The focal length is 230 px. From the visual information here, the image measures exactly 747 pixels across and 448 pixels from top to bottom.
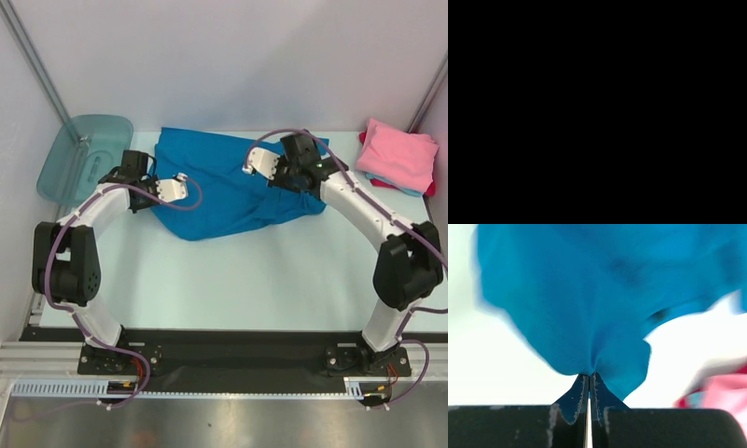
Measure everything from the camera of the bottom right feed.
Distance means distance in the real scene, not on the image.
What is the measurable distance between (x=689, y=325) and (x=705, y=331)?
40 millimetres

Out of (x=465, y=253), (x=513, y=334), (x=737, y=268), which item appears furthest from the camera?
(x=737, y=268)

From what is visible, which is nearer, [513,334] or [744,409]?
[513,334]

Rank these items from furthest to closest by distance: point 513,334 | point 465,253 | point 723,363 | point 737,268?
1. point 723,363
2. point 737,268
3. point 513,334
4. point 465,253

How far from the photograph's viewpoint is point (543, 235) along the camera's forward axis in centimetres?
22.0

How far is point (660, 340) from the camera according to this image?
344mm

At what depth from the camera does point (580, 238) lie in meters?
0.243

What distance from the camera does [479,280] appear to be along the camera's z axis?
22.0 cm

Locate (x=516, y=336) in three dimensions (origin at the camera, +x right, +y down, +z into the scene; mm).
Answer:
(-95, 2, 256)

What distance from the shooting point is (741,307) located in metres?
0.374

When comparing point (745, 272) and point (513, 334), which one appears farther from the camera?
point (745, 272)

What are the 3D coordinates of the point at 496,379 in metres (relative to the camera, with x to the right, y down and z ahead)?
(-0.124, 0.054, 0.267)

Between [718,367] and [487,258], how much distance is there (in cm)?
41.1

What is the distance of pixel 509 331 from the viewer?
0.822 ft

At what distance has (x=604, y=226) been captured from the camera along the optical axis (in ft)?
0.825

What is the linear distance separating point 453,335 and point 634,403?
281mm

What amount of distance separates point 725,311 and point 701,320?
51 mm

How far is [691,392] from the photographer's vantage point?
1.359 feet

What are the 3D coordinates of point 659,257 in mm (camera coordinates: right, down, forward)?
(77, -99, 290)

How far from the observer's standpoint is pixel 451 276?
20.7 centimetres

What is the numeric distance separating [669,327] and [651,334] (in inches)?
1.28

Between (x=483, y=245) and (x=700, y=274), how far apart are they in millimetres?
274
